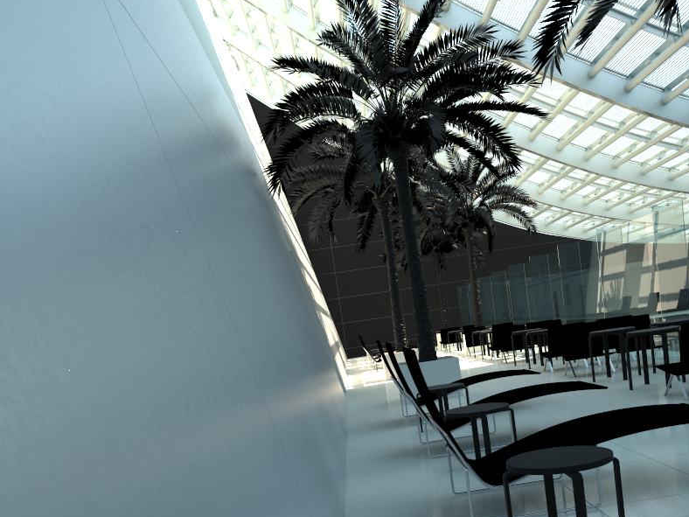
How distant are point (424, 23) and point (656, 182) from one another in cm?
1593

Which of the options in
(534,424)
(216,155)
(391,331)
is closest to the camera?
(216,155)

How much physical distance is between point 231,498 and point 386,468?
16.1ft

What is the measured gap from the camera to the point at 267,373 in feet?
14.0

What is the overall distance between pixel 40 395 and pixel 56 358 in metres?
0.15

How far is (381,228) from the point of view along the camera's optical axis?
38120 millimetres

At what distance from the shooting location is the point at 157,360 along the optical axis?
2.09 meters

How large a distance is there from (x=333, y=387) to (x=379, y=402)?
2102 mm

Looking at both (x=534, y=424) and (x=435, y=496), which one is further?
(x=534, y=424)

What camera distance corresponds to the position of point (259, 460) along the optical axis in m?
2.94

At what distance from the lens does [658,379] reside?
35.4 feet

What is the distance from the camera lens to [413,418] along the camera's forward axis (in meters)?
10.4

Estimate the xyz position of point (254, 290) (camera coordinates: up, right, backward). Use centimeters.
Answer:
(-23, -63, -540)

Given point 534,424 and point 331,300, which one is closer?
point 534,424

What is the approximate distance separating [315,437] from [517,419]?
4.06m

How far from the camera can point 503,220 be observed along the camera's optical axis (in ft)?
123

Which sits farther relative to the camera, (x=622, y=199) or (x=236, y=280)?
(x=622, y=199)

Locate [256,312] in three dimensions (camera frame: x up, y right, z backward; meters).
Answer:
(-0.35, -0.57, -5.01)

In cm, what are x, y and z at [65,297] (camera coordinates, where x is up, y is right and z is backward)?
(-8, -56, -159)

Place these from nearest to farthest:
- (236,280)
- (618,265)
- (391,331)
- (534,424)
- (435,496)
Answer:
(236,280), (435,496), (534,424), (618,265), (391,331)

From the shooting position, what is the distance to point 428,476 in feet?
20.6

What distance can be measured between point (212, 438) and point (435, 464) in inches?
190

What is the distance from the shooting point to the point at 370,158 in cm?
1186
